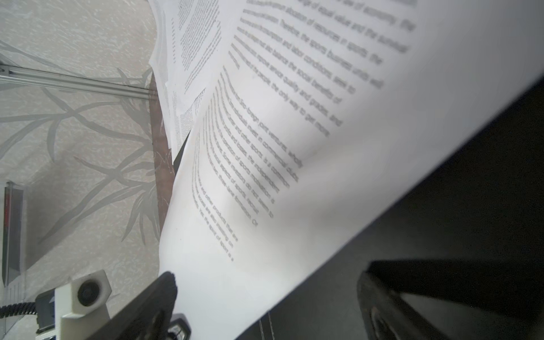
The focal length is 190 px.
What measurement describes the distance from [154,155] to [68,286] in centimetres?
56.0

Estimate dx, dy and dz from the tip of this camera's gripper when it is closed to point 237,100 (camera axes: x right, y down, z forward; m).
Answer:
(-0.020, -0.100, 0.049)

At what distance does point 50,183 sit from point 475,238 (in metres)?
0.903

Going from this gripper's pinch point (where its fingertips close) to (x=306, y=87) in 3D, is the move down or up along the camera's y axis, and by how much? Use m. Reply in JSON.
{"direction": "up", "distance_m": 0.090}

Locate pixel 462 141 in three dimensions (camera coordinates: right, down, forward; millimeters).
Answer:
(67, -10, 65)

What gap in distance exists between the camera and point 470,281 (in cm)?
6.6

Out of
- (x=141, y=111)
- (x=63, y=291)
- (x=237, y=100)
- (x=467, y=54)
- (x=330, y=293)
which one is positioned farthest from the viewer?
(x=141, y=111)

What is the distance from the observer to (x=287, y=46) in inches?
4.08

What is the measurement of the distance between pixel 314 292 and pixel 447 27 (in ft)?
0.433

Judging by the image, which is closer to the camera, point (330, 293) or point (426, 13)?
point (426, 13)

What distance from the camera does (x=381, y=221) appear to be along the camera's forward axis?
8.8 cm

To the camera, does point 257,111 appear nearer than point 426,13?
No

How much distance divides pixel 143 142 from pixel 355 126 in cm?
84.6

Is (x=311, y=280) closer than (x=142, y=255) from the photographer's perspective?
Yes

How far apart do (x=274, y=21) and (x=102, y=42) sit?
667 mm

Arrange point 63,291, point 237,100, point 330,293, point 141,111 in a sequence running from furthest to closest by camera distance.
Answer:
point 141,111
point 63,291
point 237,100
point 330,293

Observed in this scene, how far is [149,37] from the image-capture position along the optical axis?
1.763 ft

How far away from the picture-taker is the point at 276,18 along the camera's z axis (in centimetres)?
11.1

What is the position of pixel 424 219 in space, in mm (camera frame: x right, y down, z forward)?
(62, 18, 75)

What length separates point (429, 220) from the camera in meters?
0.074

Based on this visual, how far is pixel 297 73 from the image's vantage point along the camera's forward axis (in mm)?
98

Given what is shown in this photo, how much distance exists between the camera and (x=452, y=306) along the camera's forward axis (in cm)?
7.0

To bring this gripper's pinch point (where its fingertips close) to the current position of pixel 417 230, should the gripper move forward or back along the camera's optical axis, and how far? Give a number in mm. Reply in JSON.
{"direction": "back", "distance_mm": 17}

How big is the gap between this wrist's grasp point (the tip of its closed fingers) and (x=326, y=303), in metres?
0.048

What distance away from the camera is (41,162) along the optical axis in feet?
1.923

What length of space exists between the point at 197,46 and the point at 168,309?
0.942ft

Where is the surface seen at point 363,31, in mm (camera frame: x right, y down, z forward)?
(39, -53, 77)
